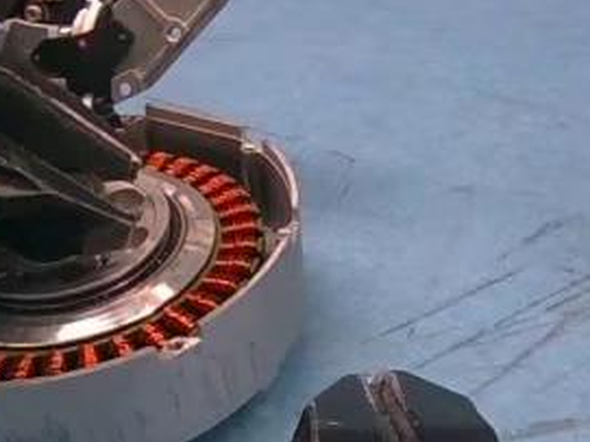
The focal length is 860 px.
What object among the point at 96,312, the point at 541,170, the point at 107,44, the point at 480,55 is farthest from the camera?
the point at 480,55

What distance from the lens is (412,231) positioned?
22.2 cm

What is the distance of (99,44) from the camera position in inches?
8.15

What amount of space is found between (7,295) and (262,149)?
2.56 inches

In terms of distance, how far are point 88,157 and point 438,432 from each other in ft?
0.370

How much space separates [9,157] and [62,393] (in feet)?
0.140

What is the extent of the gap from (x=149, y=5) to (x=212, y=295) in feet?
0.262

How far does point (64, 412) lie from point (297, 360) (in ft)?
0.198

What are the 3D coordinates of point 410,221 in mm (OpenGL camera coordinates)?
(30, 0, -225)

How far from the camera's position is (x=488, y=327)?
0.191 metres

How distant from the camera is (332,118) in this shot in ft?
0.890

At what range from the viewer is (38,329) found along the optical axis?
0.154 metres

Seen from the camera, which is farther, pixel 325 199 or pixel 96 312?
pixel 325 199

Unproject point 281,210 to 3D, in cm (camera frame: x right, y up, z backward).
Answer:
(-0.3, 0.2, -18.2)

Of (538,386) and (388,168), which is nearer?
(538,386)

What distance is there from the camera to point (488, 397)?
0.174 m

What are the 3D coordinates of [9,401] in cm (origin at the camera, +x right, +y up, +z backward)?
(-4.6, -2.9, -13.7)

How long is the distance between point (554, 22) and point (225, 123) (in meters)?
0.169

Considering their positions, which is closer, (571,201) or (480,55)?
(571,201)

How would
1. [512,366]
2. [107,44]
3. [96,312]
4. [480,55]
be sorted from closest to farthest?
[96,312]
[512,366]
[107,44]
[480,55]

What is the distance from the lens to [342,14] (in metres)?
0.337

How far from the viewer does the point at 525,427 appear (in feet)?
0.549

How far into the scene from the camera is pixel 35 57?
20.8cm
